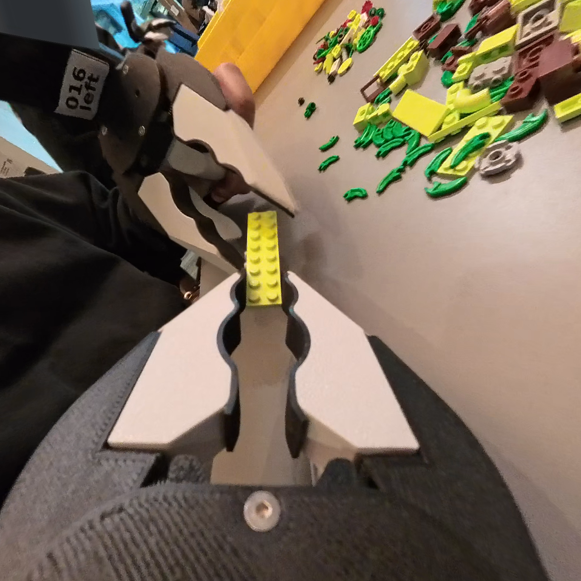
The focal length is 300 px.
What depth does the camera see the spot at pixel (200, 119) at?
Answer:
16.8 cm
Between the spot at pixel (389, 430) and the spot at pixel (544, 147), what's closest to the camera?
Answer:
the spot at pixel (389, 430)
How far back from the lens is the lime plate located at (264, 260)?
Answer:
15.0 cm
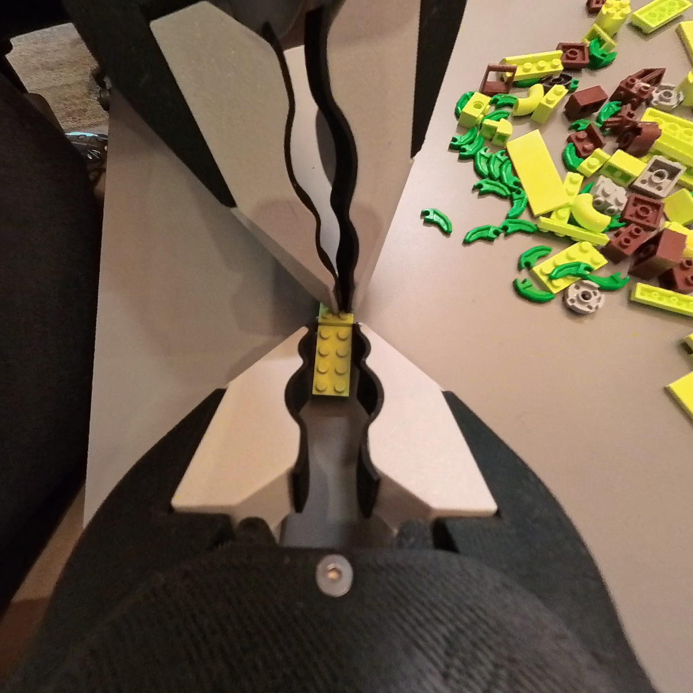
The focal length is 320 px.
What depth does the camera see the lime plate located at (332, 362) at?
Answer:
14.2 cm
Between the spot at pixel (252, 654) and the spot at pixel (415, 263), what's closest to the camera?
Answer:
the spot at pixel (252, 654)
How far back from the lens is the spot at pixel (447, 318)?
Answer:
15.8 cm
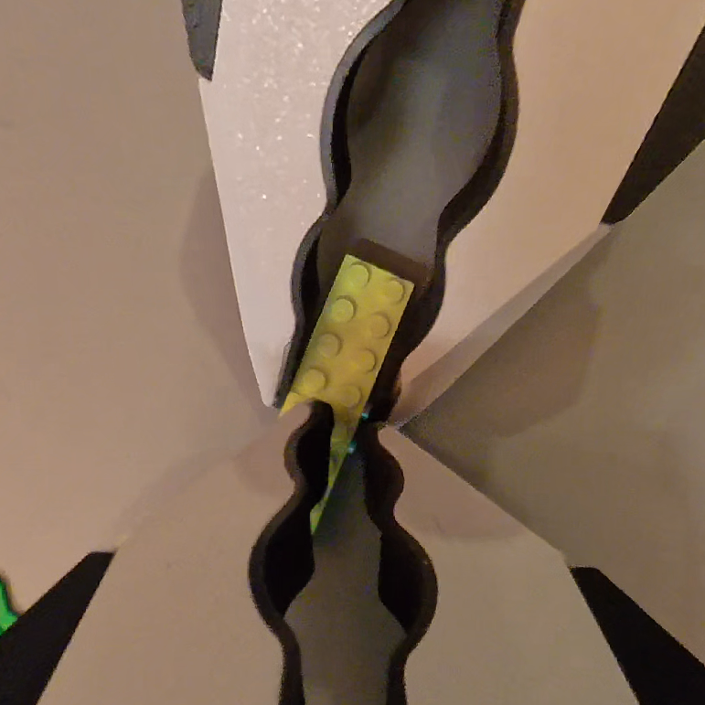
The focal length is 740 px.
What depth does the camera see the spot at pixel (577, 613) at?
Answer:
8.3 cm
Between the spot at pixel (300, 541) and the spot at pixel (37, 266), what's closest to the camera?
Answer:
the spot at pixel (300, 541)
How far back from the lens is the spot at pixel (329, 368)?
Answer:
15.8 cm
